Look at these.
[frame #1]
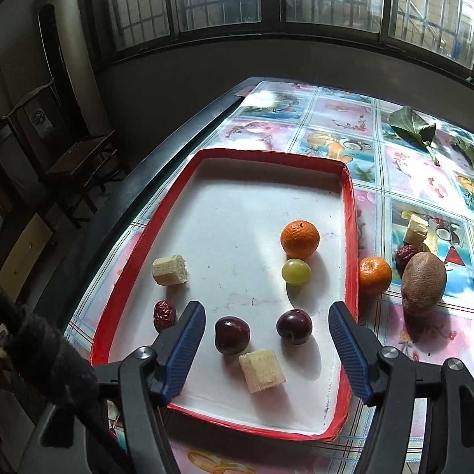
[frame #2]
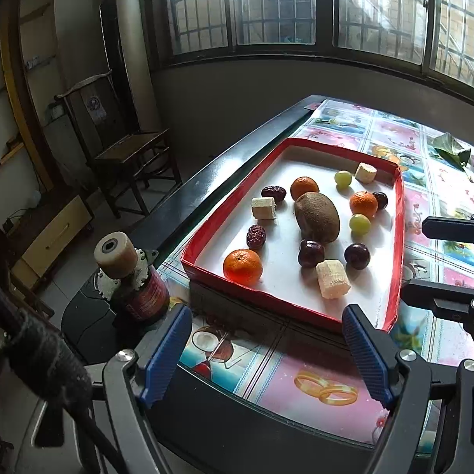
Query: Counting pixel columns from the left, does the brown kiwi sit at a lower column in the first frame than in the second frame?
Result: No.
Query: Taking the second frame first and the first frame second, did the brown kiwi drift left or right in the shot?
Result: Right.
